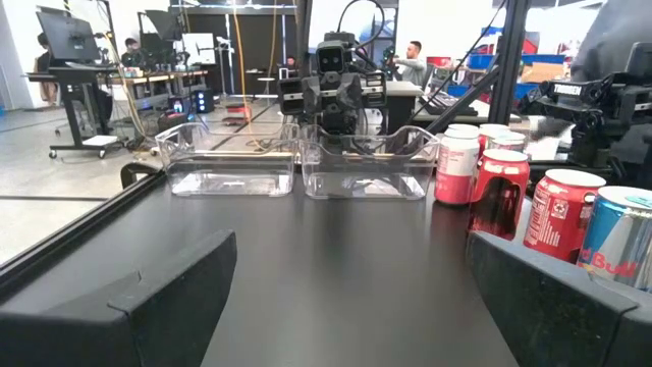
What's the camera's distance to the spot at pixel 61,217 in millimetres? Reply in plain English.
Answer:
From the lens, the spot at pixel 61,217 is about 2480 mm away.
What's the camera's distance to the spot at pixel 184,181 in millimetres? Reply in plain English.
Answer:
From the lens, the spot at pixel 184,181 is about 619 mm away.
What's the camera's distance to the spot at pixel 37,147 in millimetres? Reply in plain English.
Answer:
From the lens, the spot at pixel 37,147 is about 4239 mm away.
